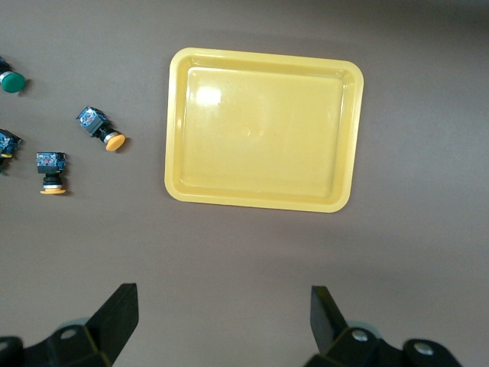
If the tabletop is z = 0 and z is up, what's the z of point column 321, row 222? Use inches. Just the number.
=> 0.0
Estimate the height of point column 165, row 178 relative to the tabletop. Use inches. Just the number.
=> 1.0
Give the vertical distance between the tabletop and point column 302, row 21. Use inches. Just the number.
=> 0.0
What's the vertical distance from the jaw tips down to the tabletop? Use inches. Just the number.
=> 15.6
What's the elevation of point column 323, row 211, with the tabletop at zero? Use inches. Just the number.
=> 0.7
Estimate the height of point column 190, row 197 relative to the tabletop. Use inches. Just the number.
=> 0.9
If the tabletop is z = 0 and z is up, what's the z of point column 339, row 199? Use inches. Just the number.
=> 0.7
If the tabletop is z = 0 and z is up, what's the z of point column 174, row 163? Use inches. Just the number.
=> 0.7
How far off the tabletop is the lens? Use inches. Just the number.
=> 21.7
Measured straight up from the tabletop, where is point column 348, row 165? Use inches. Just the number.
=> 0.7
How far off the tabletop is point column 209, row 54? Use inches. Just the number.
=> 0.9
